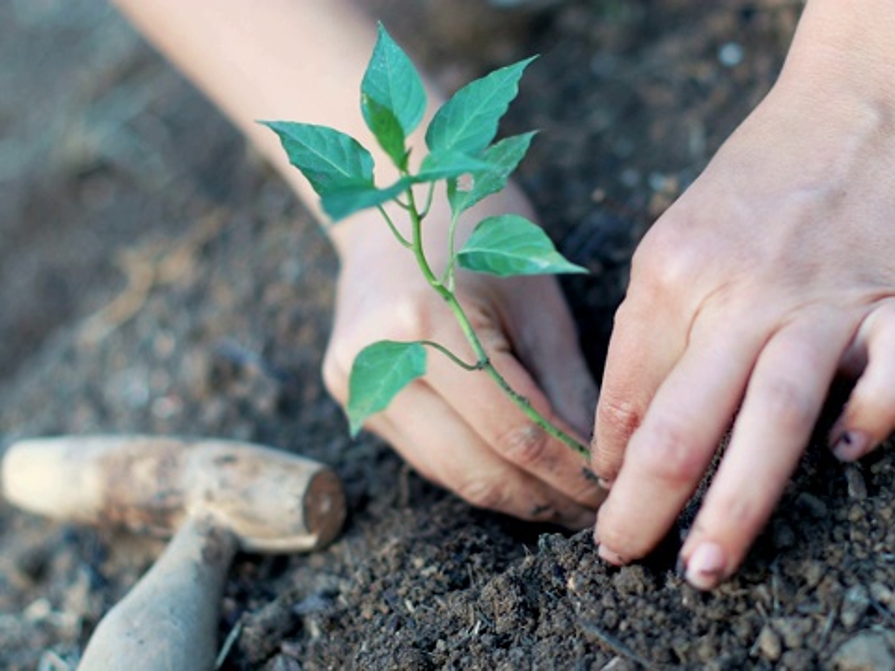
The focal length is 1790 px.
> camera to the green sprout @ x=448, y=170 distance pls
Give it in inches.
19.8
